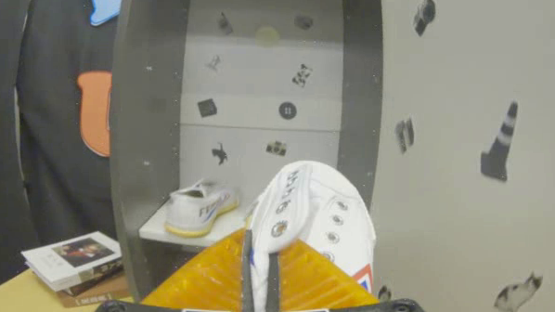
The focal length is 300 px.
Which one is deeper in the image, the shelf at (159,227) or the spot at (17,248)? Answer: spot at (17,248)
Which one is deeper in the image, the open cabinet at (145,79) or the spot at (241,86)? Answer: spot at (241,86)
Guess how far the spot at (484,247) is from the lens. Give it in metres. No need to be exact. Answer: 0.17
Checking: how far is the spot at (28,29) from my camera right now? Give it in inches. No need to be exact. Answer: 28
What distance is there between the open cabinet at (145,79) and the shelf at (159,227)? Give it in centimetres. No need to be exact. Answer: 26
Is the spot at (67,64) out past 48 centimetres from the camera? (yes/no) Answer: Yes.
